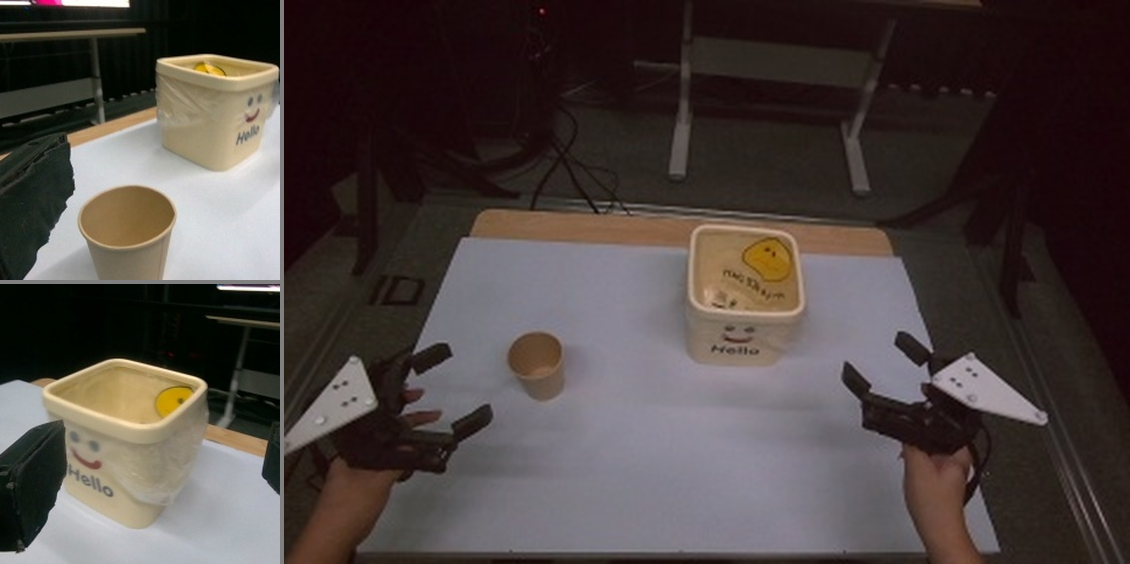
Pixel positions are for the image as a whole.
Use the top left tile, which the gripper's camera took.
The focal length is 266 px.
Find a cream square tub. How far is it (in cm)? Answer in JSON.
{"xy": [217, 108], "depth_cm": 36.8}
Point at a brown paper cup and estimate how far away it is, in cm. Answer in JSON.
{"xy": [127, 236], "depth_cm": 25.7}
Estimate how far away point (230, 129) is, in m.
0.382
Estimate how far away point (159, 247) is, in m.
0.193
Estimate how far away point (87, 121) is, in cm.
224.8
